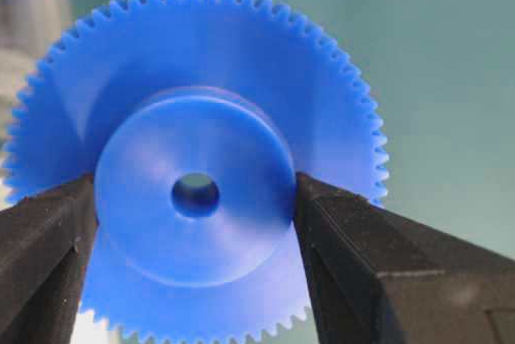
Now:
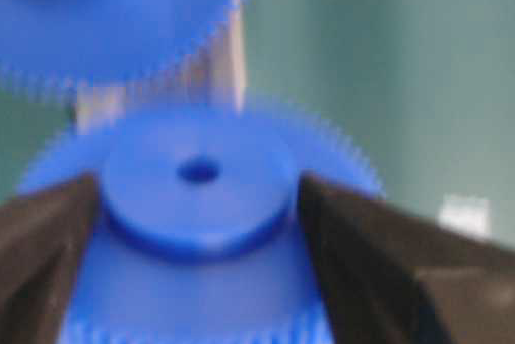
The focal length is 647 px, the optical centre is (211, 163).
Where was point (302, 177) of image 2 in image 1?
on the gripper
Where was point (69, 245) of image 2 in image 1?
on the gripper
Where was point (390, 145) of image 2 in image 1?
hidden
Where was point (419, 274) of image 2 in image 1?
on the gripper
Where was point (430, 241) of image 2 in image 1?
on the gripper
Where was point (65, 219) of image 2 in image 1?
on the gripper
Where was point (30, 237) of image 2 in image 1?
on the gripper
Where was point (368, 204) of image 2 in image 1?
on the gripper
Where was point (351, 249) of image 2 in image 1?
on the gripper
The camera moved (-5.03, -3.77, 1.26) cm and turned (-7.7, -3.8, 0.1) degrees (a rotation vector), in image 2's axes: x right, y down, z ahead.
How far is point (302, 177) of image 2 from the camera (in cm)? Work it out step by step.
In image 1: it moves with the camera, so can't triangulate
Depth by eye ~ 15.8 cm
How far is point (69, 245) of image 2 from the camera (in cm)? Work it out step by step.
In image 1: it moves with the camera, so can't triangulate
Depth by eye ~ 15.6 cm
